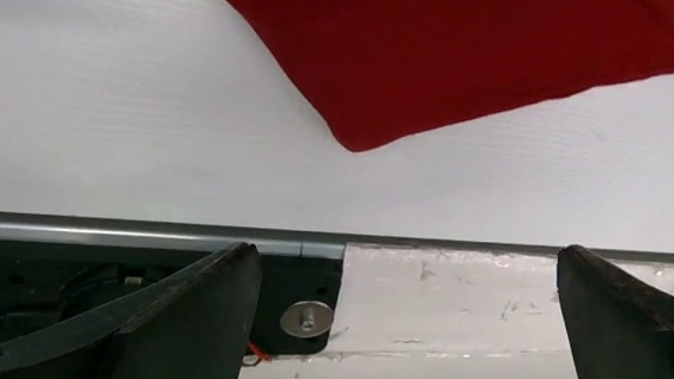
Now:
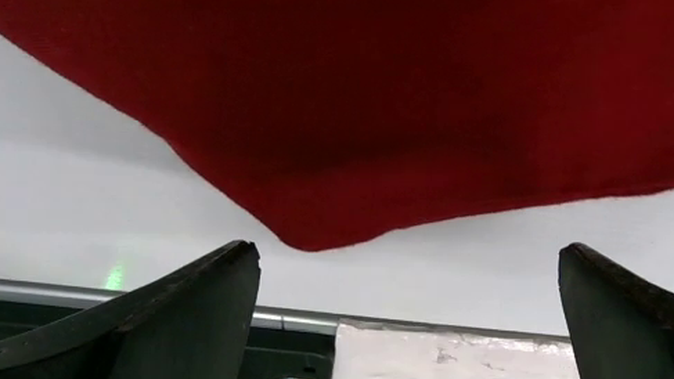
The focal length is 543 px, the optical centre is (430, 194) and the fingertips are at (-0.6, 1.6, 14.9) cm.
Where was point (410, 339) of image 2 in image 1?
[401, 258]
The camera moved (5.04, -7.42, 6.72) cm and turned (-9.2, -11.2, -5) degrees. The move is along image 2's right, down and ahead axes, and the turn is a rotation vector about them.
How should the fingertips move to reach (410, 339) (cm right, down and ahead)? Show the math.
In image 1: (401, 258)
Lens distortion: small
With the camera's turn undone = (401, 258) rotated by (9.2, 11.2, 5) degrees = (506, 172)
Parallax in y = 172 - 339 = -167 px
Pixels from centre = 172 - 194 = -22 px
Depth = (focal length · move down - pixels from centre · move ahead) / parallax = (543 · (-7.42) - (-22) · 6.72) / (-167) = (-4029.06 - (-147.84)) / (-167) = -3881.22 / (-167) = 23.2 cm
Right of the camera = (x - centre x) · depth / focal length = (410 - 430) · 23.2 / 543 = -0.9 cm
Down from the camera = (y - centre y) · depth / focal length = (339 - 194) · 23.2 / 543 = 6.2 cm
From the fingertips = (right, down, depth) - fingertips = (-0.9, 6.2, 23.2) - (-0.6, 1.6, 14.9) = (-0.3, 4.6, 8.3) cm
Would closing now pinch that exact spot? no
